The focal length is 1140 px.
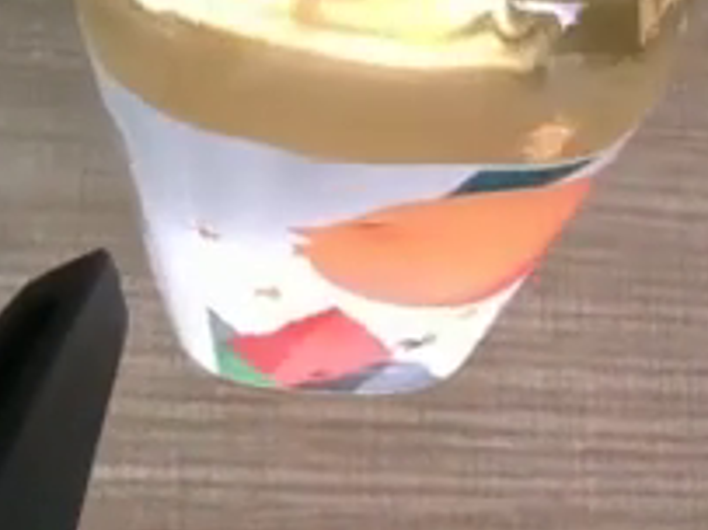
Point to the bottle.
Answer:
(388, 33)

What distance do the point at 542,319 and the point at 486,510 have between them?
0.142ft

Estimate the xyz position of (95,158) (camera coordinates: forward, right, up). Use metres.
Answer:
(0.256, -0.055, 0.023)

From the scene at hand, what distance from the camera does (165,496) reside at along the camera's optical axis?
0.733 feet

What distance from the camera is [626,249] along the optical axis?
0.818 feet

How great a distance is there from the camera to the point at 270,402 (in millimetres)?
233

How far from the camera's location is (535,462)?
0.234 metres

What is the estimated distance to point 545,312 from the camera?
243 millimetres

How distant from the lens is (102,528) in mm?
221

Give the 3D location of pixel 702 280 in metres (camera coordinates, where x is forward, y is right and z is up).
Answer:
(0.250, 0.079, -0.003)

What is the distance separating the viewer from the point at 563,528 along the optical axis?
231 mm

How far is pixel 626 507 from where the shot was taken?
0.234 m
